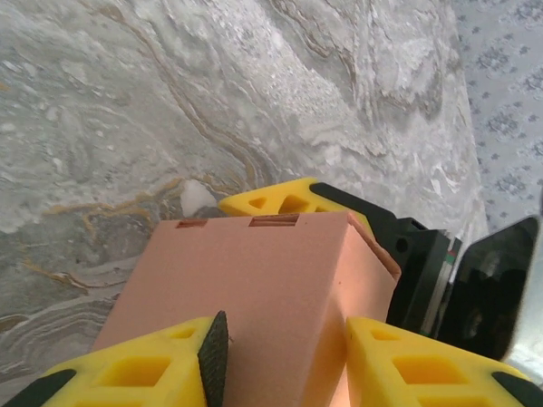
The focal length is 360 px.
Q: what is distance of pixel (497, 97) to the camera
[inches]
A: About 25 inches
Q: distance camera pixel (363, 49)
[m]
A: About 0.33 meters
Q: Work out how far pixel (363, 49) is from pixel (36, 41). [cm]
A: About 27 centimeters
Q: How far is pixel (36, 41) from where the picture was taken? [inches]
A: About 5 inches
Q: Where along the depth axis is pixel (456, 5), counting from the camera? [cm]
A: About 63 centimeters
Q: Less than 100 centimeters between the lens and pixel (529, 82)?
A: Yes
